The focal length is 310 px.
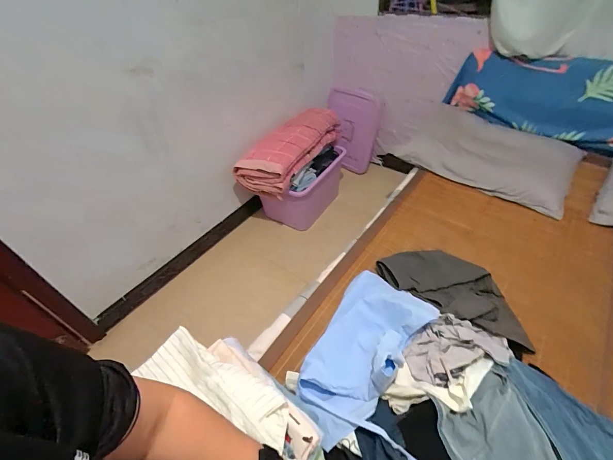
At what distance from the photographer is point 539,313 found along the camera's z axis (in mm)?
927

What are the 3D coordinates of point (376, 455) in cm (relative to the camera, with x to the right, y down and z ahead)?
(13.7, 43.7, 59.4)

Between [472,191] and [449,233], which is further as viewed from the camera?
[472,191]

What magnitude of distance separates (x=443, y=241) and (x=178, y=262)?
129.0 cm

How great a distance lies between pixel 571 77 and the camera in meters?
1.277

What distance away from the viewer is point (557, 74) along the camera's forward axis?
129.3 centimetres

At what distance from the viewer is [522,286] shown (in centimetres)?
99.0

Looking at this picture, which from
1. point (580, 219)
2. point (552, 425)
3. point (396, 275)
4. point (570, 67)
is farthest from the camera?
point (570, 67)

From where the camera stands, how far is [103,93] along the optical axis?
3.373 feet

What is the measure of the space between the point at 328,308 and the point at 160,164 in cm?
84.6

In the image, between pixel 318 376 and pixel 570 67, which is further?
pixel 570 67

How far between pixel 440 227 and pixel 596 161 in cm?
79.7

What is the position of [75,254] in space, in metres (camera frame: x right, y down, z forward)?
(-0.953, 0.101, 1.264)

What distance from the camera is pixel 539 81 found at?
1336mm

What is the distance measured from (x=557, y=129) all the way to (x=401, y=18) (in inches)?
36.00

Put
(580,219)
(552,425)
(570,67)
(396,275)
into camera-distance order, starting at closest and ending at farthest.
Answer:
1. (552,425)
2. (396,275)
3. (580,219)
4. (570,67)

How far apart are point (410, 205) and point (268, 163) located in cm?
66.7

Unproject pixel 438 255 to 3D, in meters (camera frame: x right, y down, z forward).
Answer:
(0.437, 0.085, 1.014)

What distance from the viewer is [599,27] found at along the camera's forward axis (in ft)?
3.810

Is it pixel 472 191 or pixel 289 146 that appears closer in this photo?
pixel 472 191

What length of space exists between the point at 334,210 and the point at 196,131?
3.362 feet

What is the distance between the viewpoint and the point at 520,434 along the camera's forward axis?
576 millimetres

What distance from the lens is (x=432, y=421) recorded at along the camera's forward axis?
0.646 meters
